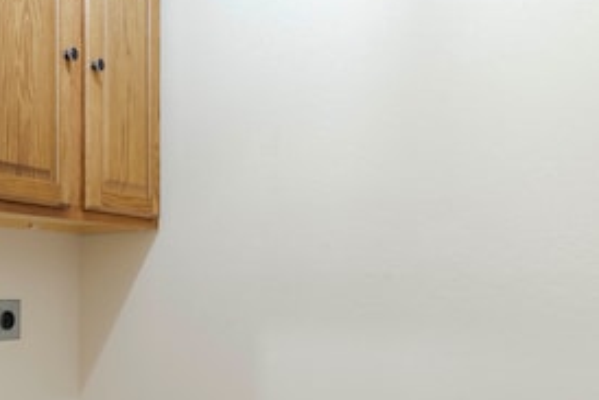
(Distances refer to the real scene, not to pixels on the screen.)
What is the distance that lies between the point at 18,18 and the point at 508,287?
4.11 ft

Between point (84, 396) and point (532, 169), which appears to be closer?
point (532, 169)

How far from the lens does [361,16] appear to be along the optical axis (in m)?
1.58

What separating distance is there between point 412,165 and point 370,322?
1.28 ft

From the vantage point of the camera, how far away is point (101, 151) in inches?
60.6

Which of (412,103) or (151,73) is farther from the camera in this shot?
(151,73)

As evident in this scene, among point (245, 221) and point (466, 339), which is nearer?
point (466, 339)

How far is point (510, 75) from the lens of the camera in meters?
1.43

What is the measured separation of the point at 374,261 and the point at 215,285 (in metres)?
0.46

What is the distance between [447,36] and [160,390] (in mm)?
1212

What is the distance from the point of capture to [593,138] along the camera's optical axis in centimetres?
134

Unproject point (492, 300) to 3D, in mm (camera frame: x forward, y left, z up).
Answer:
(1370, -417, -233)

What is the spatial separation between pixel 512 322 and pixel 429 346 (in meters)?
0.18

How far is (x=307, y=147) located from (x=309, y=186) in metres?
0.10

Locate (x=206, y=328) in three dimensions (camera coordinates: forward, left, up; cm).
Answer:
(165, 27, -38)

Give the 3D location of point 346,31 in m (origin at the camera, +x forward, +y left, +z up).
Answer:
(1.60, -0.10, 0.41)

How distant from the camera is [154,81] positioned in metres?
1.79

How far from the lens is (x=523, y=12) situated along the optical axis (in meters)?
1.44

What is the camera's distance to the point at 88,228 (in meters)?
1.70

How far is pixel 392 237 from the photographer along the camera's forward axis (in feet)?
4.86

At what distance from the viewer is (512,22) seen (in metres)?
1.44
